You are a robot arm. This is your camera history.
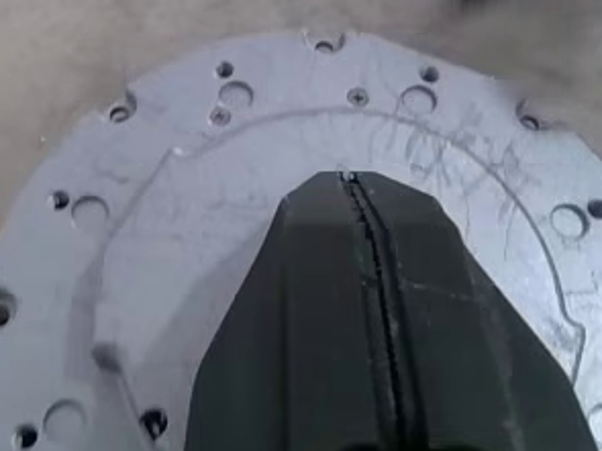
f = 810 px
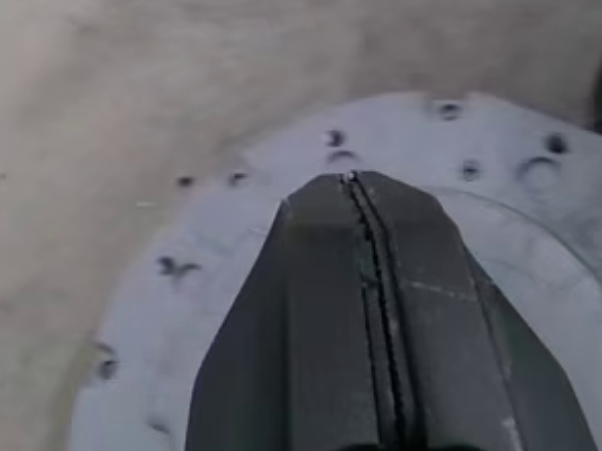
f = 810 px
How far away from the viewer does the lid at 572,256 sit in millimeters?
103
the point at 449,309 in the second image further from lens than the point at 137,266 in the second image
no
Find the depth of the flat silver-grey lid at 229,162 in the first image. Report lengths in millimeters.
115
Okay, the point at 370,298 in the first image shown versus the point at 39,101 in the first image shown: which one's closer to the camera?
point at 370,298 in the first image shown
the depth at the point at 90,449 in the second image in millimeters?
105
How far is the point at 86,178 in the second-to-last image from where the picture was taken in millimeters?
113
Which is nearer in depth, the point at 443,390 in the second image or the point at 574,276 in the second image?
point at 443,390 in the second image
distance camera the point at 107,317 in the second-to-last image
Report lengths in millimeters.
102
